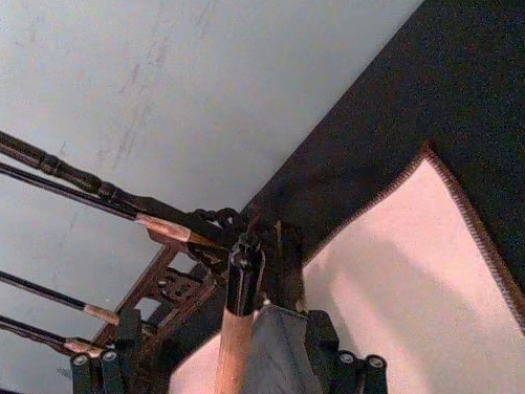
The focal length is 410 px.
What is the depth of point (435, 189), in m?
0.231
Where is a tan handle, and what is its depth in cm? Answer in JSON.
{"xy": [236, 327], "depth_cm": 17.8}
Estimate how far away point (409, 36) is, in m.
0.318
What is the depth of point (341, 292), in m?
0.268
